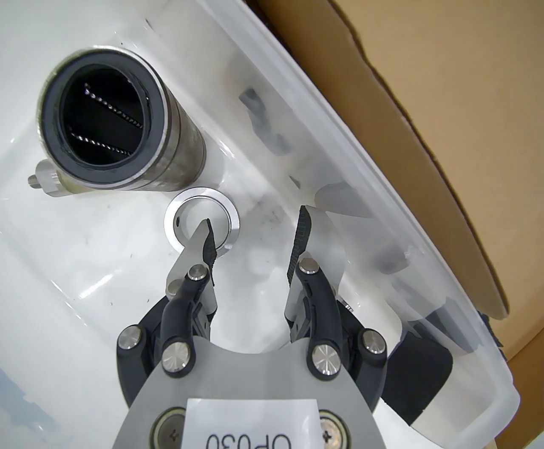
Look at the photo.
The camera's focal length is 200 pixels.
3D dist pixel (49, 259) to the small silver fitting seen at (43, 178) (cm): 6.7
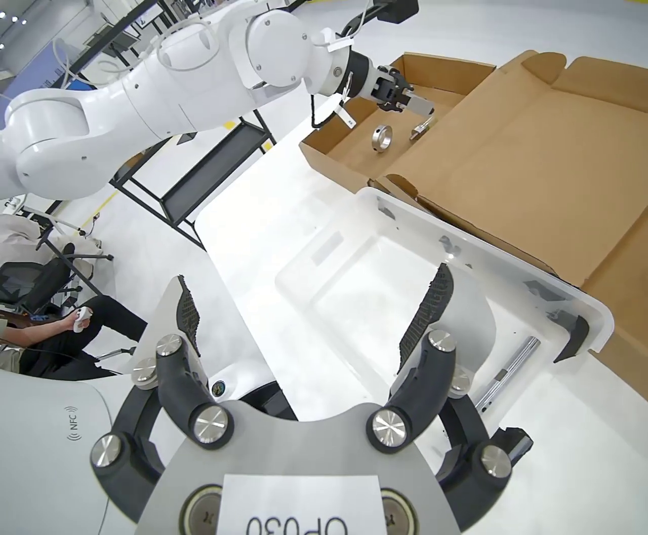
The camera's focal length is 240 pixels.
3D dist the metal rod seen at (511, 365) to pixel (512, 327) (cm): 4.5
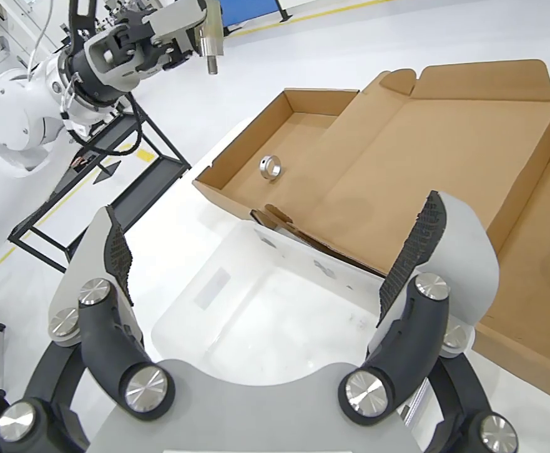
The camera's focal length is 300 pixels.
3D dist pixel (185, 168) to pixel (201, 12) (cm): 139.1
